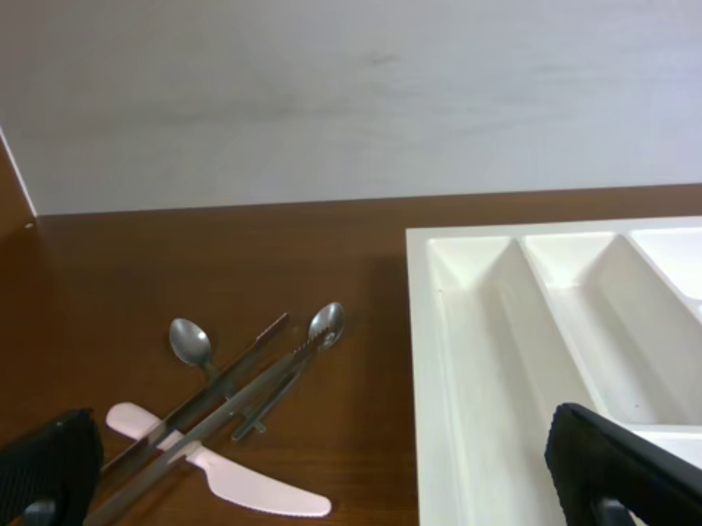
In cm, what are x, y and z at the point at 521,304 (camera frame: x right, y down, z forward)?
(13.0, 3.2, 37.1)

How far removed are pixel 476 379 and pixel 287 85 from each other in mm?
394

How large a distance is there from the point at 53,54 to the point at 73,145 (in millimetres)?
111

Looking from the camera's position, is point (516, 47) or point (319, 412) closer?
point (319, 412)

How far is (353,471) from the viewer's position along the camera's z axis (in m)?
0.28

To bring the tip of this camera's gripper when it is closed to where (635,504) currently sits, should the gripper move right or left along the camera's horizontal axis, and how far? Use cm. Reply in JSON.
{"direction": "right", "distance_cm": 4.8}

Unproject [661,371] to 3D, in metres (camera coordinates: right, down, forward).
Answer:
(0.204, 0.072, 0.320)

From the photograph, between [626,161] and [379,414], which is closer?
[379,414]

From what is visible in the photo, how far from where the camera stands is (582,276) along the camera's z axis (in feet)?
1.35

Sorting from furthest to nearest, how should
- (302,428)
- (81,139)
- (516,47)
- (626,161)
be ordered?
(81,139), (626,161), (516,47), (302,428)

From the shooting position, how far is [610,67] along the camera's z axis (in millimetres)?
517

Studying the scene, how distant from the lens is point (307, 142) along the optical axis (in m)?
0.58

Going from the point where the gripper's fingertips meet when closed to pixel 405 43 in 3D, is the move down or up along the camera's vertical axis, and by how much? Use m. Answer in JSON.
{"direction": "up", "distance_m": 0.274}

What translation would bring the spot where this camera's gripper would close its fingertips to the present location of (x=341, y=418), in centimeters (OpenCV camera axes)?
(-0.1, 6.7, 21.4)

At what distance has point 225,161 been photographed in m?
0.60

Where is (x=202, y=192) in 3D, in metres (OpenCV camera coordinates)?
(-0.198, -0.094, 0.624)

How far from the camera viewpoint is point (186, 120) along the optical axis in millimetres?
578

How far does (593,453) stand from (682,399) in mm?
275

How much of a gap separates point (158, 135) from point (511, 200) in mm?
442

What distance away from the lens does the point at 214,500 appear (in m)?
0.26

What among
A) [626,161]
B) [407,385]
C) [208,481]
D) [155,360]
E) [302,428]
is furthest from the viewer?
[626,161]

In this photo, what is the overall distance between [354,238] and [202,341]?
214 mm

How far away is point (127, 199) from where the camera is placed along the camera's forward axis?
0.64m

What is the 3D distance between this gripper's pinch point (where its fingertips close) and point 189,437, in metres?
0.24

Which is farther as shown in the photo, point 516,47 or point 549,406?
point 516,47

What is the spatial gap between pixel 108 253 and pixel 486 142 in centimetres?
46.2

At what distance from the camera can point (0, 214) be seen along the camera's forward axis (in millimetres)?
607
